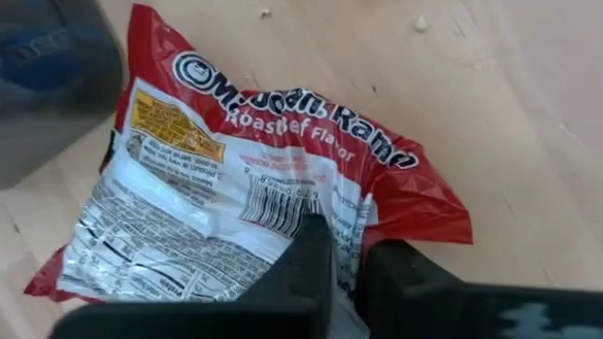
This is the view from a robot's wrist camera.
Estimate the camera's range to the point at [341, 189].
around 0.098 metres
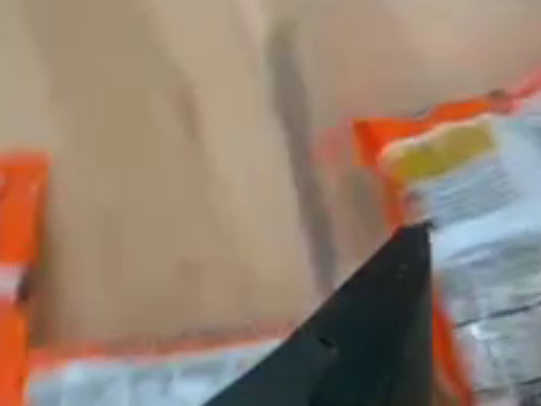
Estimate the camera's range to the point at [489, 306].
around 0.239 metres
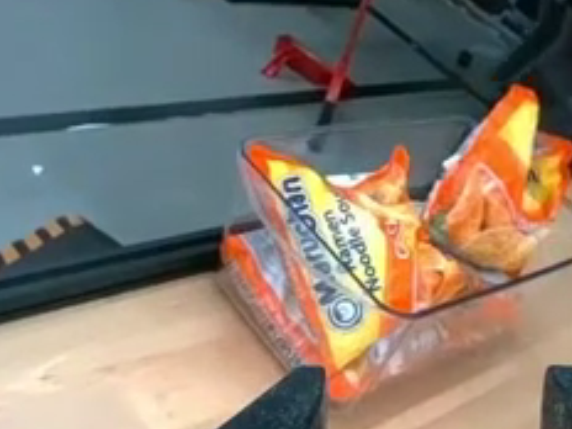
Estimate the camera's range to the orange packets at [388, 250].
around 0.460 metres
